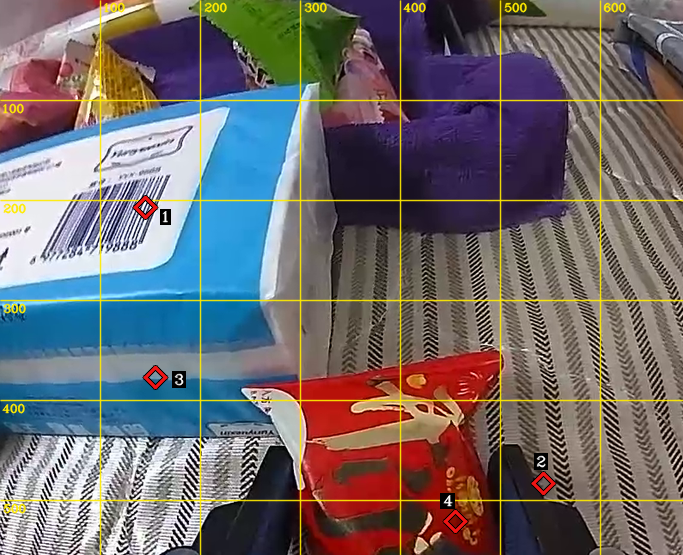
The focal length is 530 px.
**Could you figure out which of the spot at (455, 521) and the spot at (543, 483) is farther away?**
spot at (543, 483)

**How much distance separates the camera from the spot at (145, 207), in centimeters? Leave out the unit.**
11.6

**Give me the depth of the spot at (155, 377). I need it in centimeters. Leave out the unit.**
11.5

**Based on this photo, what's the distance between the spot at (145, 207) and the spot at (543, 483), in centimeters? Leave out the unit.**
11.5

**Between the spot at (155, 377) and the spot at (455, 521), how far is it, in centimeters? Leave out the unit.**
7.3

